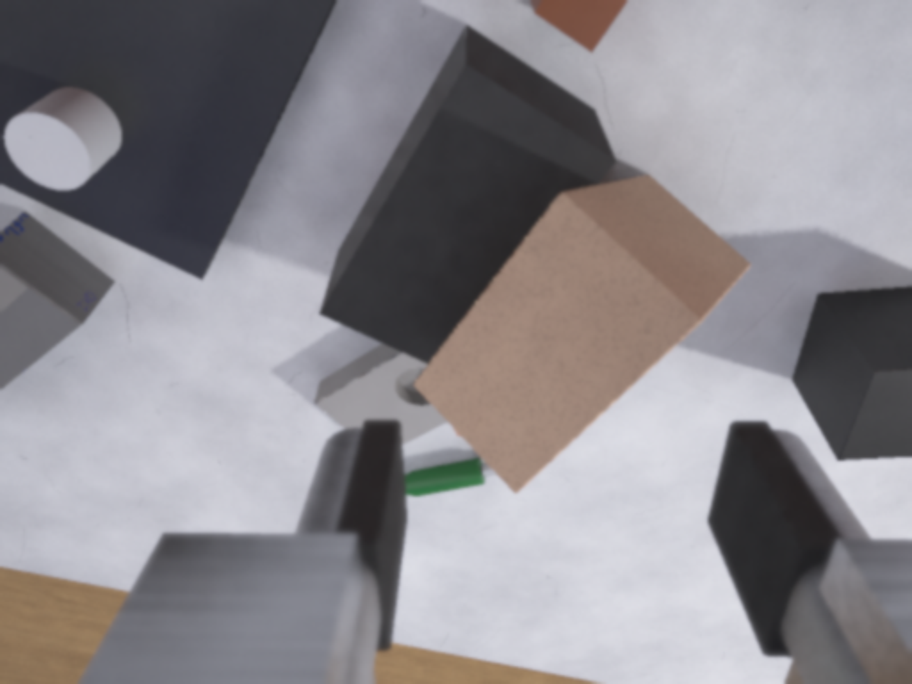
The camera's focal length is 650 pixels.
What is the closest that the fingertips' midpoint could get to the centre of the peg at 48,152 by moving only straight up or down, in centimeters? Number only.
14
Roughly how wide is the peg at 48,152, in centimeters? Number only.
2
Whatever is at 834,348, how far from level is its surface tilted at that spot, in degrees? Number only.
90
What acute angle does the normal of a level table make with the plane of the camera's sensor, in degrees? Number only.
51
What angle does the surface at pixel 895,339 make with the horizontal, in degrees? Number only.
90
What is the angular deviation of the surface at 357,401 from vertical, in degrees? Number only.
90
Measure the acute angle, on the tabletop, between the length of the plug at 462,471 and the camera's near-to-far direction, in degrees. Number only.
71
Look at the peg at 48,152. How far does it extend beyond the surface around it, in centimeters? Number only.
2
